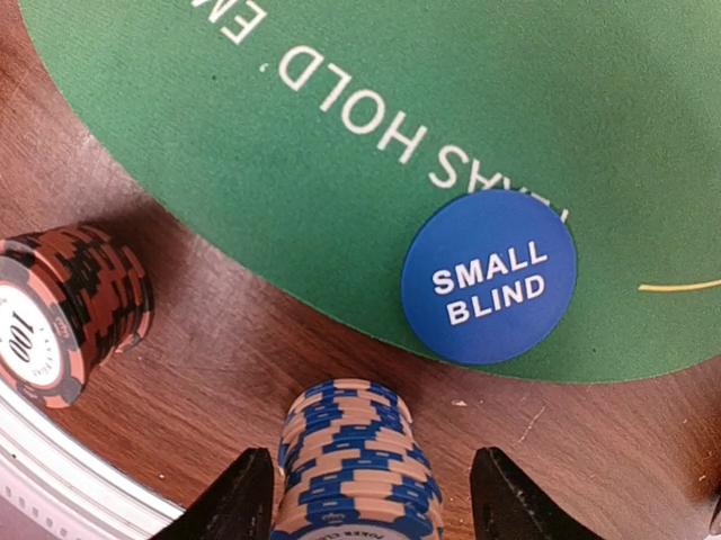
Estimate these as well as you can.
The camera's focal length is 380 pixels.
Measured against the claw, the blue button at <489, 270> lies right.
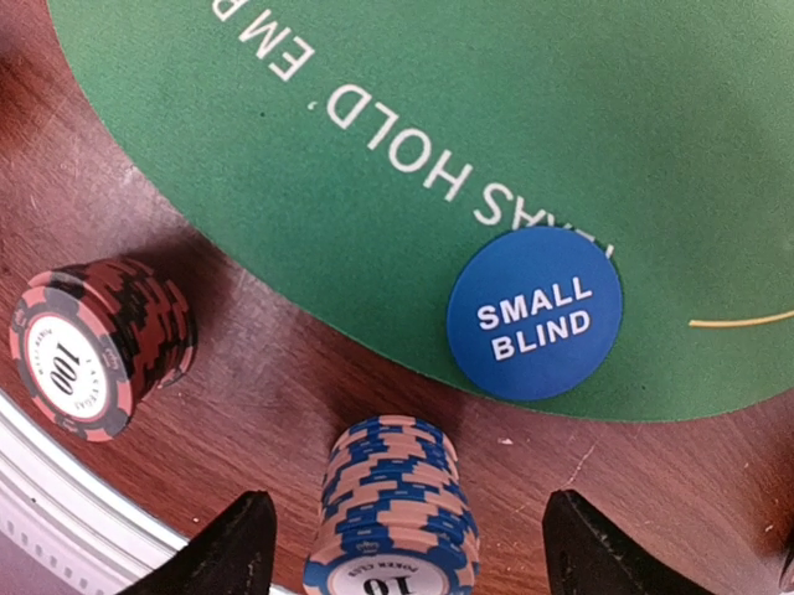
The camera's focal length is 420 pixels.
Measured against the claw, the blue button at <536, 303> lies right.
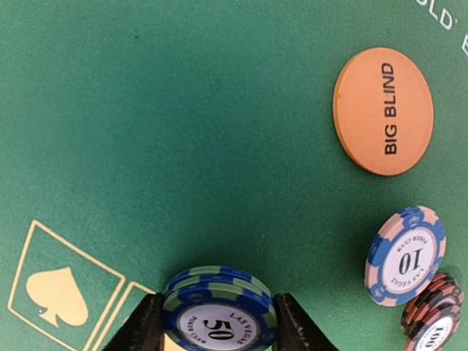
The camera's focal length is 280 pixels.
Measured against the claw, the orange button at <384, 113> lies right.
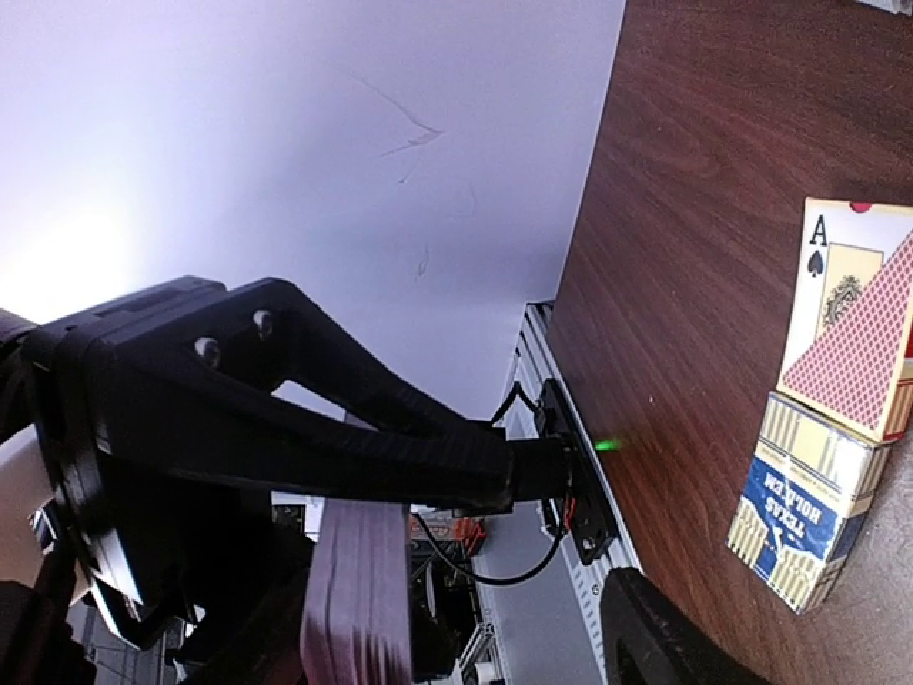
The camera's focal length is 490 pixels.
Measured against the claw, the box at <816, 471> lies right.
